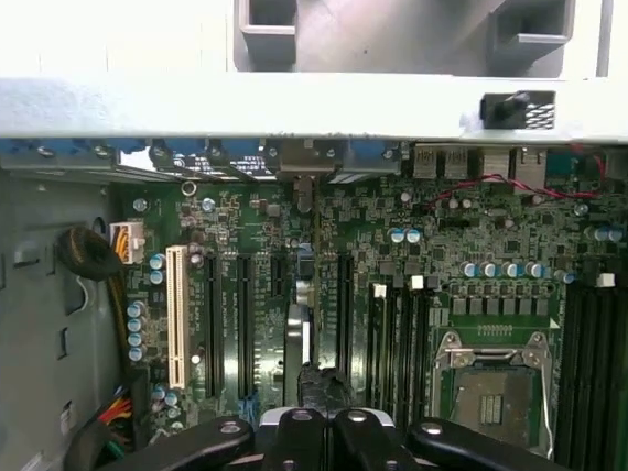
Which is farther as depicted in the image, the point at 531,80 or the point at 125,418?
the point at 125,418

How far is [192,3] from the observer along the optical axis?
0.275m

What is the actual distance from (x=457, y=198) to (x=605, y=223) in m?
0.096

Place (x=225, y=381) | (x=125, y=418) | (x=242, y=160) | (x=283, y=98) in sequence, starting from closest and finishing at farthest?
(x=283, y=98), (x=242, y=160), (x=125, y=418), (x=225, y=381)

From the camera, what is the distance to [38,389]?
0.186m

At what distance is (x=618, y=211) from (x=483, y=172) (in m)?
0.104

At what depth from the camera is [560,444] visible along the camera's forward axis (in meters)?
0.280

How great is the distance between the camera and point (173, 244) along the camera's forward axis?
0.263 metres

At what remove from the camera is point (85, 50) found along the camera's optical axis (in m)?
0.276

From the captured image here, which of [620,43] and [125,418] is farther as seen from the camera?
[620,43]

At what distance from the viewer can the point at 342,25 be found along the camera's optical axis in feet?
0.896

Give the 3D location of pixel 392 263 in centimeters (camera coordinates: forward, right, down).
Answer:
(26.7, 4.8, 1.7)

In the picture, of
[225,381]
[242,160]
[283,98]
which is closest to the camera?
[283,98]

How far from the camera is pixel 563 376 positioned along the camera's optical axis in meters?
0.278

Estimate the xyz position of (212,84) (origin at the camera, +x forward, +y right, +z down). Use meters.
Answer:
(0.112, -0.026, -0.039)

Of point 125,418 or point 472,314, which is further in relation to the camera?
point 472,314

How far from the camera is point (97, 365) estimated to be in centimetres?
24.0

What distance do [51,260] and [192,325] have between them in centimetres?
9.5

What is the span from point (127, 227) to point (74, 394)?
92mm

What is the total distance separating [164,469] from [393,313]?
0.666 feet

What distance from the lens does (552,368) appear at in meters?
0.277

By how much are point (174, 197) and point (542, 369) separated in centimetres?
25.3

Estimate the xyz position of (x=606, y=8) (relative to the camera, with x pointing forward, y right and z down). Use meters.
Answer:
(0.284, 0.186, -0.145)
